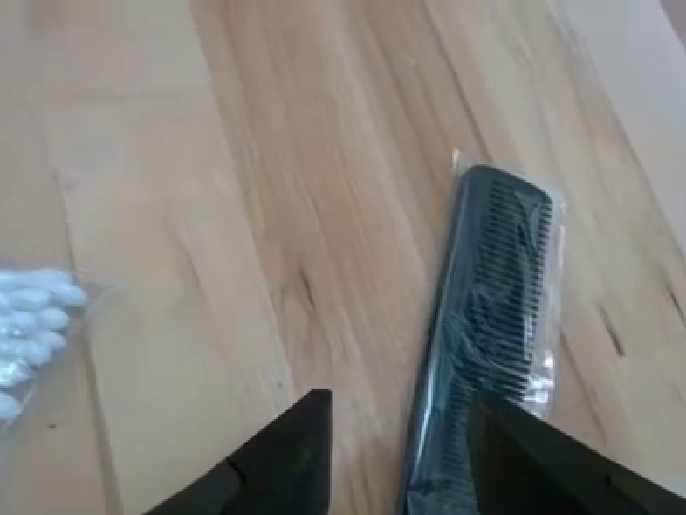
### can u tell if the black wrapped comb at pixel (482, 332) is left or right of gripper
right

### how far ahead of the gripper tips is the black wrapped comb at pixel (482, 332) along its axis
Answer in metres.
0.046 m

